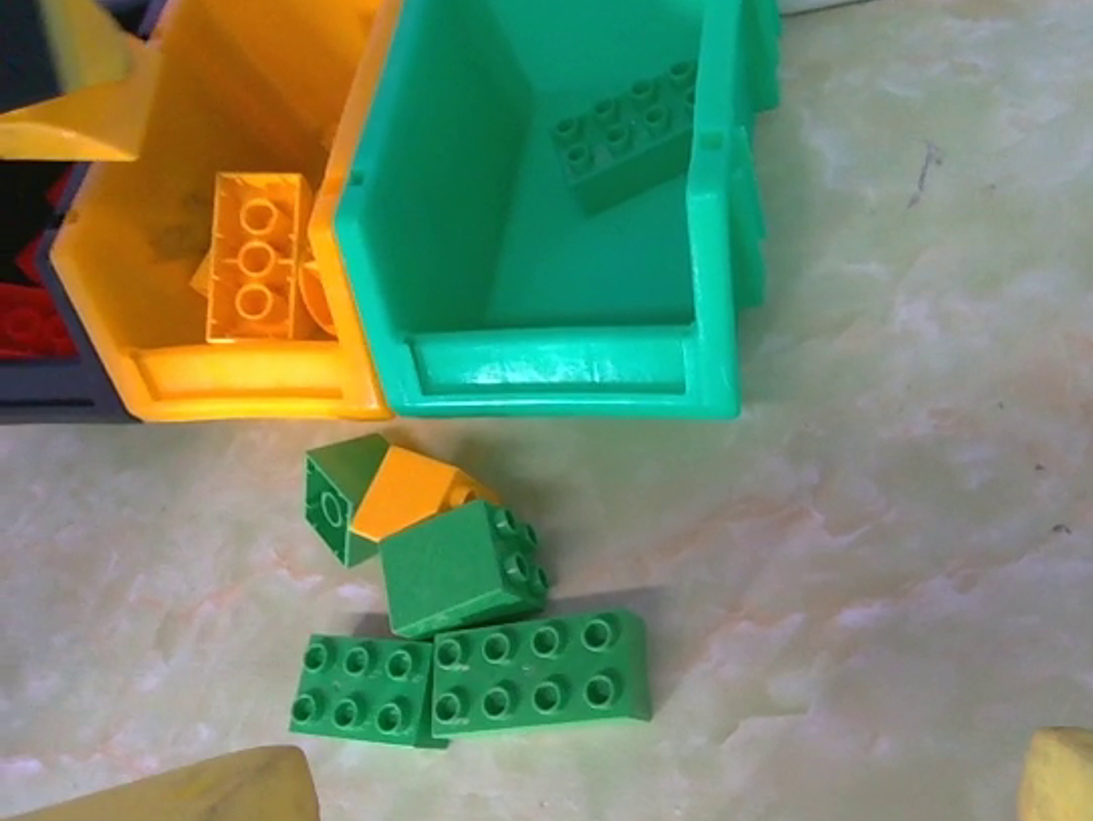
If I tell a helper to swap the green block at pixel (571,668) with the small green brick at pixel (337,468), in which direction would they carry the green block at pixel (571,668) across the image, right or left?
=> left
If the small green brick at pixel (337,468) were shoved straight away from the green block at pixel (571,668), which way would it slide in the camera's view, right or left?
=> left
If you cropped rows off the top of the photo one at a time, which of the small green brick at pixel (337,468) or the green block at pixel (571,668) would disappear first?
=> the small green brick
